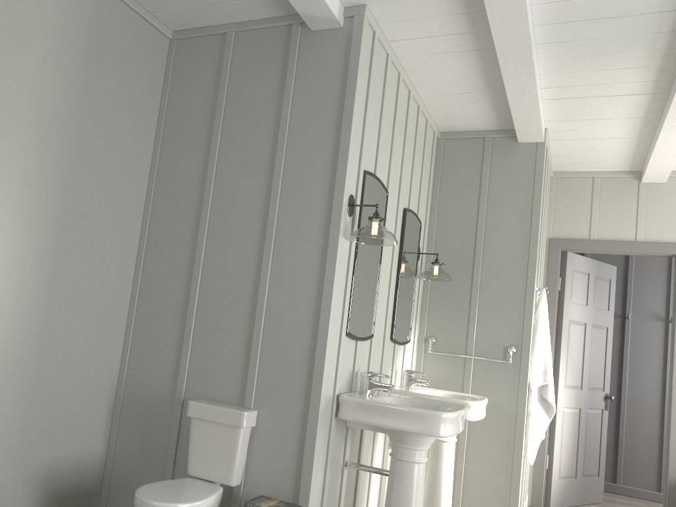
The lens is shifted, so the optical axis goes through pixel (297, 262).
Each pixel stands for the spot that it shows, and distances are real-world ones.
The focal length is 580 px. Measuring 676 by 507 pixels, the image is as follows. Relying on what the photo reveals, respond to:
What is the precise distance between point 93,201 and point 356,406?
5.33 ft

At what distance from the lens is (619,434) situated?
18.4ft

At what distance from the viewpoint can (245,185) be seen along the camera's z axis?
2987 mm

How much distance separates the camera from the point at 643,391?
18.4ft

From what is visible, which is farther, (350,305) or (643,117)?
(643,117)

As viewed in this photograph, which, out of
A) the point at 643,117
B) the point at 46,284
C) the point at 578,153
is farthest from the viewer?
the point at 578,153

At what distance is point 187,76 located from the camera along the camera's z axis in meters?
3.26

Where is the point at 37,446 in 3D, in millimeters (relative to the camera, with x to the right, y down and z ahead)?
(-1194, 847, 2686)

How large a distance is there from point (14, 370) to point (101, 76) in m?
1.46

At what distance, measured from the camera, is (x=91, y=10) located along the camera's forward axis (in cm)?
282

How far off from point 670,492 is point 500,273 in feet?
6.90

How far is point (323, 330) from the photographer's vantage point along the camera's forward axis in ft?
8.77

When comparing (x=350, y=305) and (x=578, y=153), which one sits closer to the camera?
(x=350, y=305)

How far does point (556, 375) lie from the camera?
4.81m

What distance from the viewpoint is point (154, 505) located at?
2.32 meters

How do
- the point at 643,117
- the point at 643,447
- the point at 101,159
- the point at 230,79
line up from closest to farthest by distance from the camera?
the point at 101,159 < the point at 230,79 < the point at 643,117 < the point at 643,447

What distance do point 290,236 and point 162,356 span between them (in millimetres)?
934

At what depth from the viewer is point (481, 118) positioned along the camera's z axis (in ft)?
13.3

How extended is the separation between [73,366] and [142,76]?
157 centimetres

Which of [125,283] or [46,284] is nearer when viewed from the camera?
[46,284]

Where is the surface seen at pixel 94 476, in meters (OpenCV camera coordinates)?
(-1.05, 1.10, 3.02)

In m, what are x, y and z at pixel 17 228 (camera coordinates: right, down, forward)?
(-1.21, -0.15, 2.52)

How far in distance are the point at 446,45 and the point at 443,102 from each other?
77 cm
